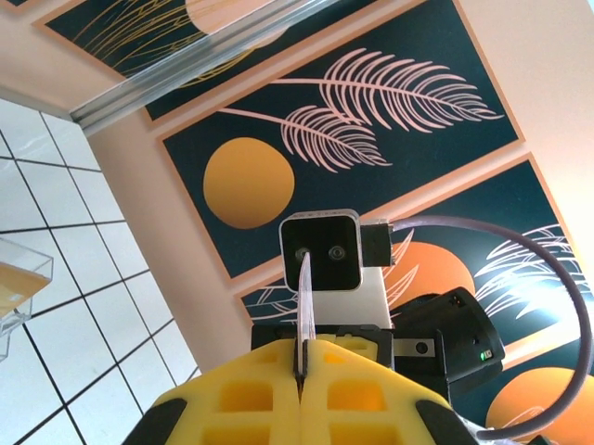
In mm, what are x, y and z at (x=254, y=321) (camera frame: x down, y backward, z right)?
(192, -729, -80)

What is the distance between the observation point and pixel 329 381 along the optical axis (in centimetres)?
7.0

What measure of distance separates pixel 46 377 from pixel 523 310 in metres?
0.758

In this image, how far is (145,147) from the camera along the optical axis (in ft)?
2.384

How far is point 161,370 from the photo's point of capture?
0.565m

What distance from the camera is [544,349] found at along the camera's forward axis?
0.689 meters

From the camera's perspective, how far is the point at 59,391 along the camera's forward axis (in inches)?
15.06

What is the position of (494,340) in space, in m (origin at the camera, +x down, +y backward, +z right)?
(0.078, -0.244, 0.133)

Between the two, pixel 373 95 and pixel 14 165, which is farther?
pixel 373 95

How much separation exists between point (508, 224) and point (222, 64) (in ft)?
2.055

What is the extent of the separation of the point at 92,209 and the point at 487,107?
0.716 metres

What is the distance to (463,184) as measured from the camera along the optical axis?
687 millimetres

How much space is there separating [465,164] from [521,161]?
0.101 metres

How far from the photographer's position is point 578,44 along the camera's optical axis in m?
0.658

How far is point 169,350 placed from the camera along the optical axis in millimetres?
611

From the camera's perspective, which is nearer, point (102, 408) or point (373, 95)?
point (102, 408)

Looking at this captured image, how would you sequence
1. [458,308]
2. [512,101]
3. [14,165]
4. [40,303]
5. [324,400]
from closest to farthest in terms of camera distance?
[324,400] → [458,308] → [40,303] → [14,165] → [512,101]
